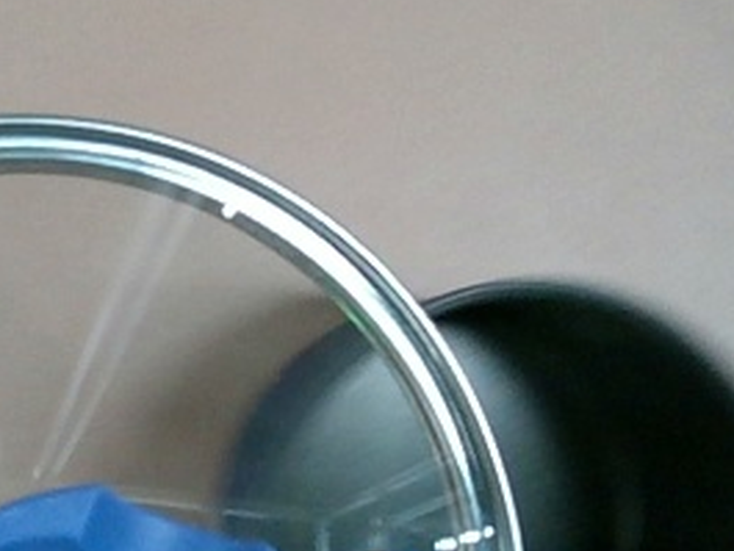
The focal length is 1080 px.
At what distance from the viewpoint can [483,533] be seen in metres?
0.200

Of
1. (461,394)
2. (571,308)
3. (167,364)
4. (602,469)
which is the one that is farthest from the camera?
(602,469)

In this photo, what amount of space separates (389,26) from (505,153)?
6.3 centimetres

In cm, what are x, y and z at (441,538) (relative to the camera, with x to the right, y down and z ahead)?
(1.3, 4.8, 20.1)

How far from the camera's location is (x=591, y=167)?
1.368 ft

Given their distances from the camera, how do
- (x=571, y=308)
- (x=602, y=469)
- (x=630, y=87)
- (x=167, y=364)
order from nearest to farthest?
(x=571, y=308), (x=167, y=364), (x=602, y=469), (x=630, y=87)

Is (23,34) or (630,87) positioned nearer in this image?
(23,34)

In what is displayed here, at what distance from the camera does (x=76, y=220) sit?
35.4 centimetres

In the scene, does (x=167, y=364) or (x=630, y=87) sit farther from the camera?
(x=630, y=87)

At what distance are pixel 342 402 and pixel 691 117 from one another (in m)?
0.187

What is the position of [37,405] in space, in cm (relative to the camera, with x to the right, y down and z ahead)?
(-11.0, 4.4, 34.7)

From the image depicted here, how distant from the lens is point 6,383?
0.343m

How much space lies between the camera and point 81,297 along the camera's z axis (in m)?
0.354

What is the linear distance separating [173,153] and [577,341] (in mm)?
205

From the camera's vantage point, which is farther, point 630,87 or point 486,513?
point 630,87

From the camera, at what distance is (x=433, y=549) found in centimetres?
20.1

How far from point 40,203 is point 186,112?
0.060 meters

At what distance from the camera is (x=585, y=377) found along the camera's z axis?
0.379 meters

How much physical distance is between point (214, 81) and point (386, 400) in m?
0.200

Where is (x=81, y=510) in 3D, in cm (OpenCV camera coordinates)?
(-3.5, 2.9, 12.9)

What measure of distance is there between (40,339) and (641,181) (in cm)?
23.0

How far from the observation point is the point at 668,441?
376 millimetres

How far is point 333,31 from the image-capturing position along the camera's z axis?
387 millimetres
